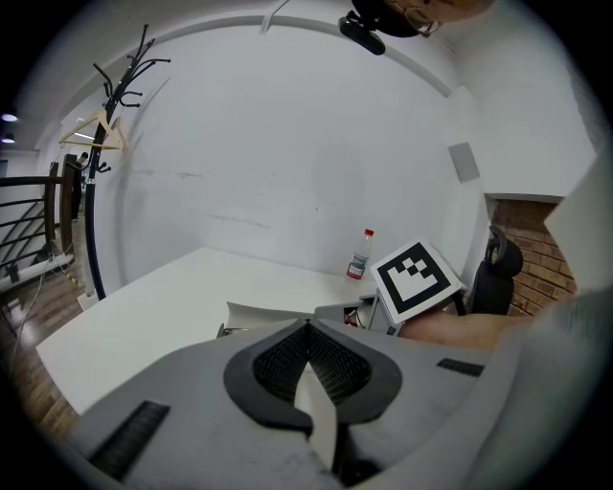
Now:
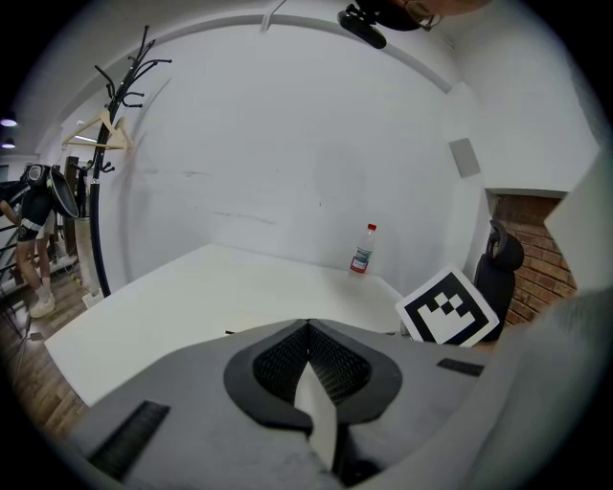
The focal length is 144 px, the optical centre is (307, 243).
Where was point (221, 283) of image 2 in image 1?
[214, 289]
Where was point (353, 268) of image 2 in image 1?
[350, 274]
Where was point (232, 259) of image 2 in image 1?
[226, 264]
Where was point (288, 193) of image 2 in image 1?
[285, 197]
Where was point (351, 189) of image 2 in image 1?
[348, 194]
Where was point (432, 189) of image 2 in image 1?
[430, 194]
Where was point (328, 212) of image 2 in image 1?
[324, 217]
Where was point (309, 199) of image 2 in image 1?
[306, 203]
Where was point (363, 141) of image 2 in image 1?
[361, 145]
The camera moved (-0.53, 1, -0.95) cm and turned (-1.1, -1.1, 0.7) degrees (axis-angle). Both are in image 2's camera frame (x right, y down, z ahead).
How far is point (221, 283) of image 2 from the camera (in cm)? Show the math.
Match in image 1: (214, 289)
Lens distortion: too large to triangulate
Depth by eye ~ 33.8 cm
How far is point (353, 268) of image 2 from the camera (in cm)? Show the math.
Match in image 1: (350, 274)
Lens distortion: small
Without the rotation = (350, 274) rotated by (1.1, 1.1, -0.7) degrees = (353, 271)
Disparity in y = 271 - 268 = 3 px, too small to triangulate
Depth by eye ~ 55.9 cm
